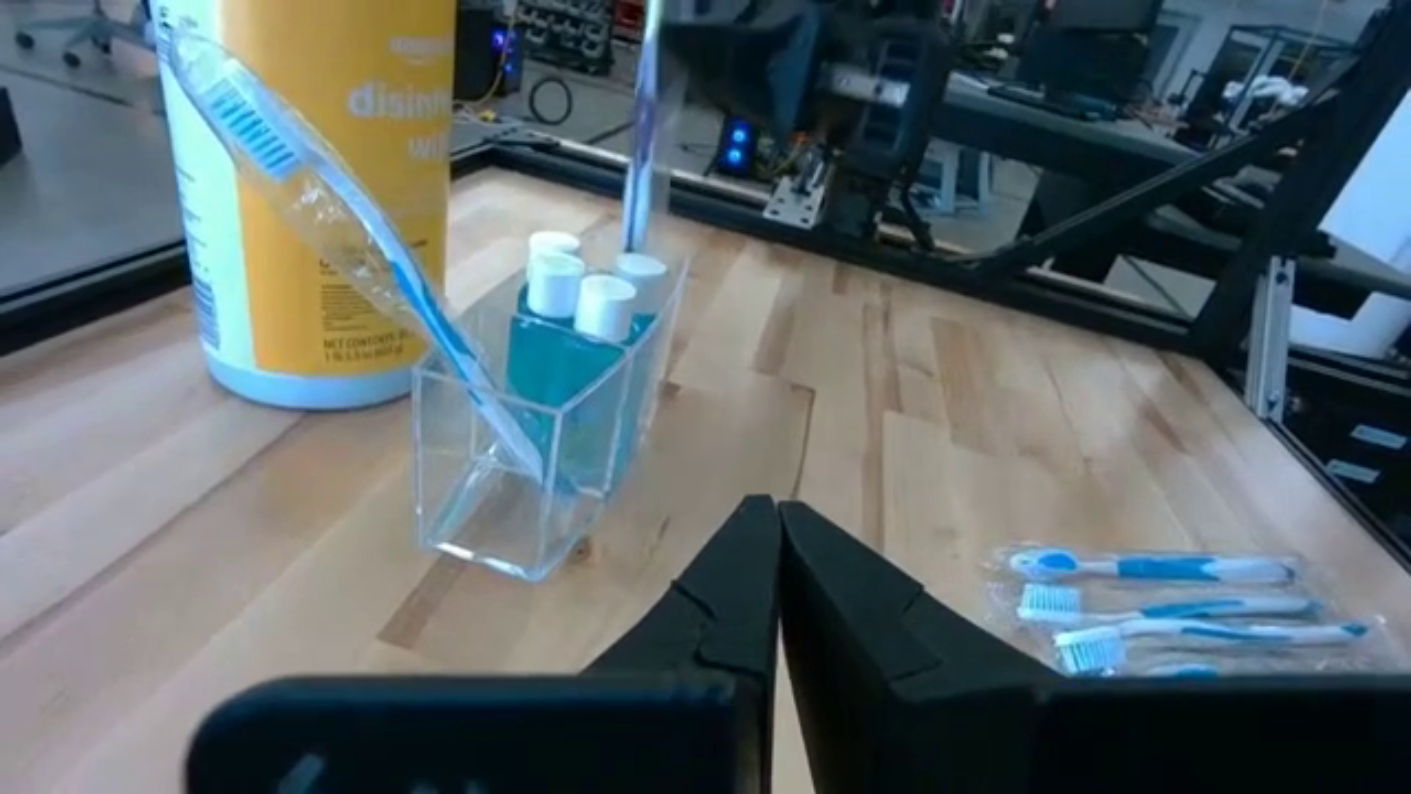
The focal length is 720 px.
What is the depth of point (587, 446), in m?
0.282
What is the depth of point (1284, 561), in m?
0.396
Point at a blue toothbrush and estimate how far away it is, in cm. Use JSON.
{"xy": [287, 162], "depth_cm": 21.1}
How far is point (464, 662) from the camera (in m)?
0.236
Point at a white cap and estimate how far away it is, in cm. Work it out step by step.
Pixel: (605, 296)
Endpoints: (600, 337), (611, 277)
Span in the image = √((611 − 600)² + (337 − 277)²) = 61 px
Real span ≈ 2.5 cm
Depth = focal length × real span ÷ span in the image = 720 × 2.5 ÷ 61 = 29.5 cm
